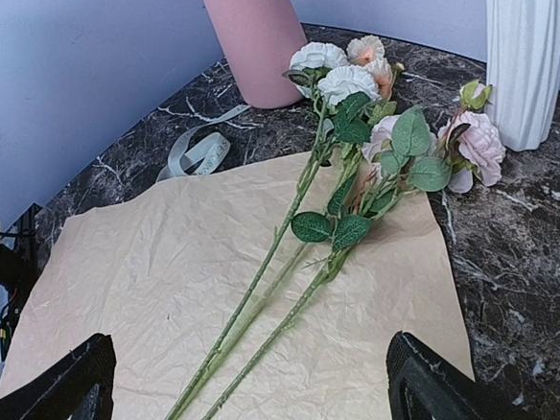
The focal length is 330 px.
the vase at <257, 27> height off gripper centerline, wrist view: Up by 10.9 centimeters
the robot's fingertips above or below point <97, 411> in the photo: Above
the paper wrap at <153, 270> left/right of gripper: Left
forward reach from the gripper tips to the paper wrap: 22.2 centimeters
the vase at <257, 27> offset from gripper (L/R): Right by 0.7 centimeters
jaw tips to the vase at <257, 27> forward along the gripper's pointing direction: 35.7 centimeters
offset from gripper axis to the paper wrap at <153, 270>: Left by 11.2 centimeters, down by 15.1 centimeters
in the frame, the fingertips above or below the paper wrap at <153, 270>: Below
